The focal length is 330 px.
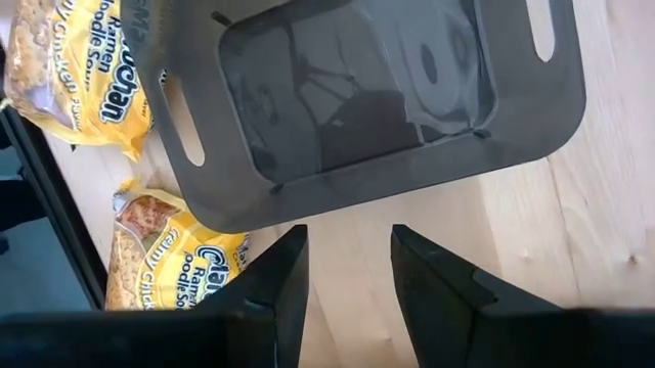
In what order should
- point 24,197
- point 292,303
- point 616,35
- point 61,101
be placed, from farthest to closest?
point 24,197, point 61,101, point 616,35, point 292,303

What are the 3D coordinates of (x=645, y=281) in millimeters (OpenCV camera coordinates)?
(220, 67, 227)

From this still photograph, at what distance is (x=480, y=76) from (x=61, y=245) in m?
0.38

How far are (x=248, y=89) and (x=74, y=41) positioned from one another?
115mm

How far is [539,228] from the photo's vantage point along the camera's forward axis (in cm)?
23.2

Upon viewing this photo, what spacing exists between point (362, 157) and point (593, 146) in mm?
150

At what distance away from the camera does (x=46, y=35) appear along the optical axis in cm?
21.9

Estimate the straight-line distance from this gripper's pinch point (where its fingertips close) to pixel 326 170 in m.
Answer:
0.14

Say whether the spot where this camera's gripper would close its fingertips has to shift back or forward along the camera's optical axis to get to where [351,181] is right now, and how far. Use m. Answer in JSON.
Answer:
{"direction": "forward", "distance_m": 0.136}

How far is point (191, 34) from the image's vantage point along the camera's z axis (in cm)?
23.8

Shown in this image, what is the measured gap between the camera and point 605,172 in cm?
21.7

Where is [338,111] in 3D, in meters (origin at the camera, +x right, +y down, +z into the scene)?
(0.009, -0.051, 0.237)

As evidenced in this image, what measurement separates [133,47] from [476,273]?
0.796ft

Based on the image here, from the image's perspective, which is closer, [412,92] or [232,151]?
[412,92]

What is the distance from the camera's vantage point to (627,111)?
207mm

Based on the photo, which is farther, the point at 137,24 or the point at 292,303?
the point at 137,24

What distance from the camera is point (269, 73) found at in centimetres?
23.9

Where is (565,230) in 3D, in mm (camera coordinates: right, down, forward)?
(167, 32, 229)

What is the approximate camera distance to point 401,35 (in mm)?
219

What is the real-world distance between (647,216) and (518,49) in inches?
5.52

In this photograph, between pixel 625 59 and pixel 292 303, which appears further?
pixel 625 59

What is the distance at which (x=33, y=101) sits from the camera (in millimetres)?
229

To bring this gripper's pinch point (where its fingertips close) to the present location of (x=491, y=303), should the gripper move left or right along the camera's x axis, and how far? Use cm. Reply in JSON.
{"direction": "right", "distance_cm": 1.9}

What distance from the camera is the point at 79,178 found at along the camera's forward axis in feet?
0.95

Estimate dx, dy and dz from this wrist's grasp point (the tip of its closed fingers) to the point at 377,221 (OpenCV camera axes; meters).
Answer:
(0.028, 0.009, 0.141)

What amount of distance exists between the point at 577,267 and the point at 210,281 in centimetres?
26.5

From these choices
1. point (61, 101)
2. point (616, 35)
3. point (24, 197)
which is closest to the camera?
point (616, 35)
